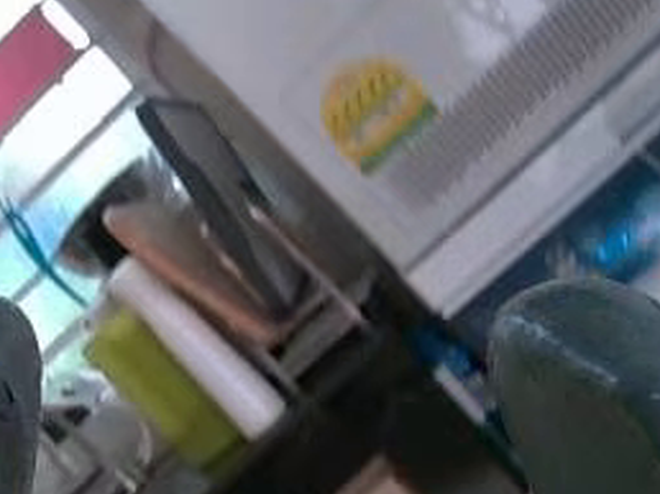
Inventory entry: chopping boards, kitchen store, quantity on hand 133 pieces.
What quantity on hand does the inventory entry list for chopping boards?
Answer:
133 pieces
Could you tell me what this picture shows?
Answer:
A blurry, tilted view shows several flat boards, including a lime-green one and a white one, standing in a dark rack beside a white appliance-like panel with a yellow-and-green sticker, with gripper fingers at the edges.
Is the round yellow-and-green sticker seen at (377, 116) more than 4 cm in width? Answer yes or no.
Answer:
yes
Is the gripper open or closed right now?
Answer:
It is open.
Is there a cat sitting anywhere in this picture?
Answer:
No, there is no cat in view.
